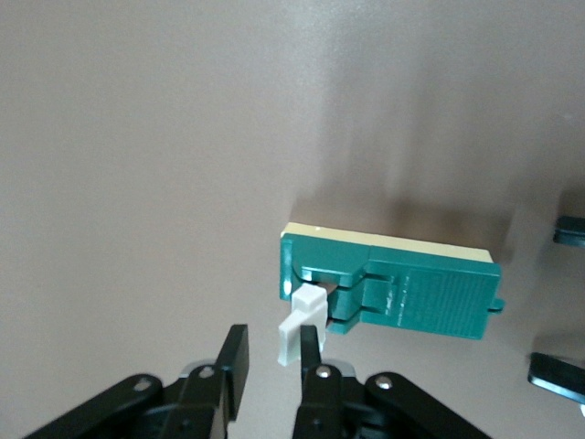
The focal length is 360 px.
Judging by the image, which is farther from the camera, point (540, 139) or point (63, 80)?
point (63, 80)

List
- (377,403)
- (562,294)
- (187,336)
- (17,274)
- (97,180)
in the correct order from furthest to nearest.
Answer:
1. (17,274)
2. (187,336)
3. (97,180)
4. (562,294)
5. (377,403)

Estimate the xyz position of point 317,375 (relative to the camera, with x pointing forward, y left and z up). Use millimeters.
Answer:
(116, -7, -51)

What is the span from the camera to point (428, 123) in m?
0.181

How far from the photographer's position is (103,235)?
0.270 meters

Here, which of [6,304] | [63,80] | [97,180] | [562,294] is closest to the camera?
[562,294]

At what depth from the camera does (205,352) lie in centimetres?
29.1

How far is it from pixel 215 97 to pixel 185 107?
2.1 centimetres

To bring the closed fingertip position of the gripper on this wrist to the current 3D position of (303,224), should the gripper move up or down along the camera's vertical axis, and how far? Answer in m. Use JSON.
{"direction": "up", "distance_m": 0.057}

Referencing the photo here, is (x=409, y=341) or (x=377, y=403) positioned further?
(x=409, y=341)

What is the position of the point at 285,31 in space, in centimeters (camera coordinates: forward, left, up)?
(18.2, 0.5, 9.8)

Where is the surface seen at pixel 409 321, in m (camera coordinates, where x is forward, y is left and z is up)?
(0.194, -0.063, -0.055)

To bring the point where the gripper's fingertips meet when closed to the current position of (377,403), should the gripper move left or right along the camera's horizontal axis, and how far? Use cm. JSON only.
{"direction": "right", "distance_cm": 3.5}

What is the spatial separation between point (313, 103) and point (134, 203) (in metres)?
0.145

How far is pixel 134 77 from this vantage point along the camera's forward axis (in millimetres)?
213

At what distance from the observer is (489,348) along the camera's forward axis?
0.222m

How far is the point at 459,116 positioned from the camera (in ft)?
0.578

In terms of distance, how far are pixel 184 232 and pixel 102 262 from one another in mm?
86

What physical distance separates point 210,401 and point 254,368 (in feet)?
0.632

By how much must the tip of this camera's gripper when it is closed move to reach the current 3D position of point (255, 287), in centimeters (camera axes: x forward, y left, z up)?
(8.7, 1.7, 1.3)

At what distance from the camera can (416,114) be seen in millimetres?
181

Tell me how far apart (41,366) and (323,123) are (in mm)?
385

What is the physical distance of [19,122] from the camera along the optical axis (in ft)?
0.817

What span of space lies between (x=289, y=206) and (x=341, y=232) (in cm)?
3.6

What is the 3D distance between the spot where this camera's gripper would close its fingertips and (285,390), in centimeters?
14.3

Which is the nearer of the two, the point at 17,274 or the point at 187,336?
the point at 187,336

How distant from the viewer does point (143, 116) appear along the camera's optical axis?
221 millimetres
